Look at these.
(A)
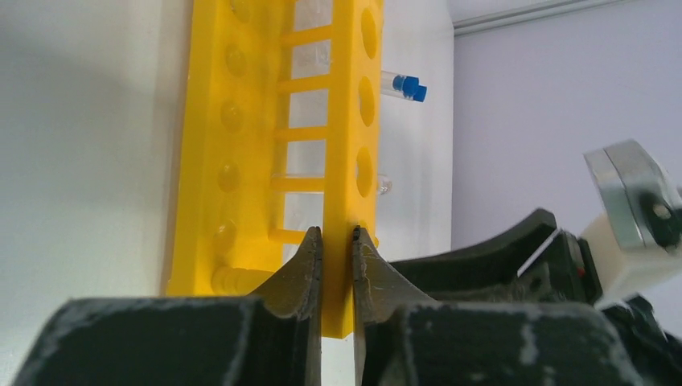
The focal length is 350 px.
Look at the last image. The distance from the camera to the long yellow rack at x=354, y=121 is 5.4 inches.
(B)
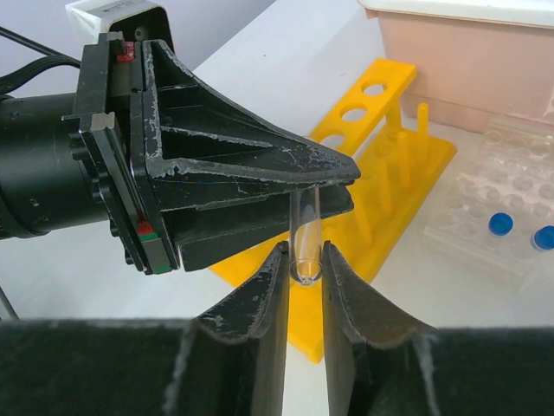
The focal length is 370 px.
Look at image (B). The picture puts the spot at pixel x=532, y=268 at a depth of 10.4 inches.
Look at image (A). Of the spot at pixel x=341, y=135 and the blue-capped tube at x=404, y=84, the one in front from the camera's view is the spot at pixel x=341, y=135.
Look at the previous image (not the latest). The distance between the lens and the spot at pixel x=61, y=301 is 5.1 inches.
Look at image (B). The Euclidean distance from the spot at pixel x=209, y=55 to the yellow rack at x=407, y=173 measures 18.4 inches.
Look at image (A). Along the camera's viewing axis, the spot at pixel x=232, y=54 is 7.0 inches out.
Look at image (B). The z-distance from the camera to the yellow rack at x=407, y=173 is 12.2 inches.
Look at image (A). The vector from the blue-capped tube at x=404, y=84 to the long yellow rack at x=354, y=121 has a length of 5.2 inches.
